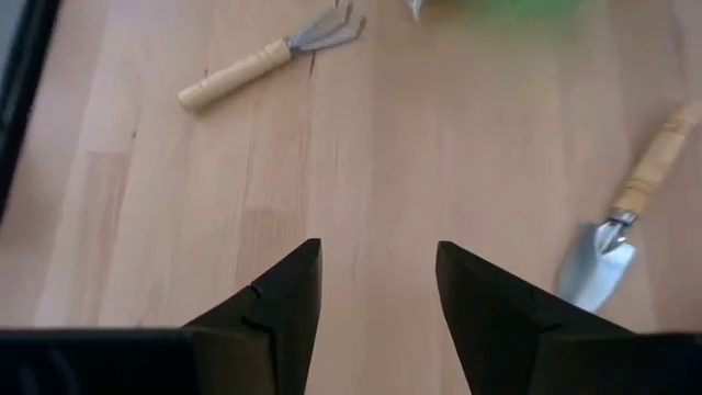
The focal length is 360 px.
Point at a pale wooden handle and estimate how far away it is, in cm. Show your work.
Position in the image: (199, 94)
Edges: (183, 104), (288, 47)
Apparent size = √((288 − 183)² + (104 − 47)²) = 119 px
Actual size ≈ 9.2 cm
Distance from the camera = focal length × actual size / apparent size = 360 × 9.2 / 119 = 27.8 cm
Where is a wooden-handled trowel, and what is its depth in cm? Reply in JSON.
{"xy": [598, 259], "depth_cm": 23.9}
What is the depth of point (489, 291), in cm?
7.4
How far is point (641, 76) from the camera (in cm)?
27.0
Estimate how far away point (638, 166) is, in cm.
25.4
